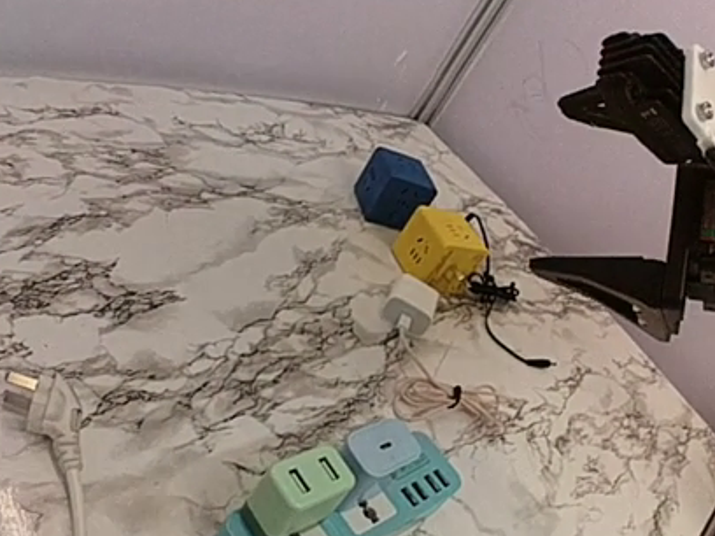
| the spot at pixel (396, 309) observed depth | 19 inches |
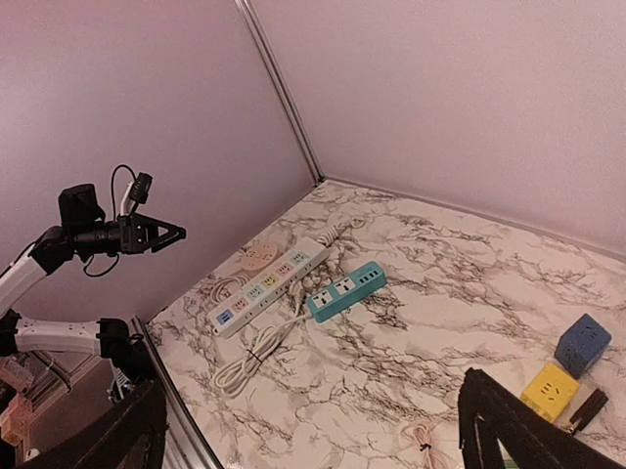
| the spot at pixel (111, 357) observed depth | 24 inches |
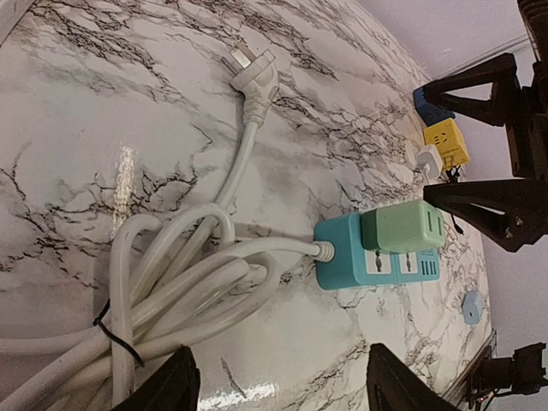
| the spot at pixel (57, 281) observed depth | 4 inches |
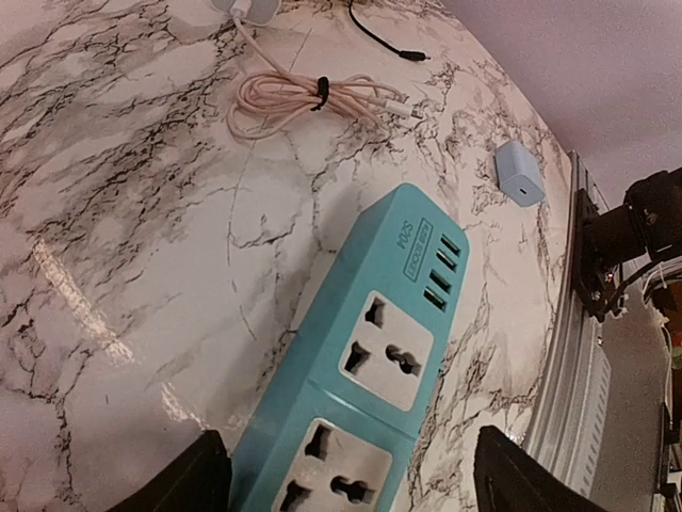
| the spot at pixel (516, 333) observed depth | 9 inches |
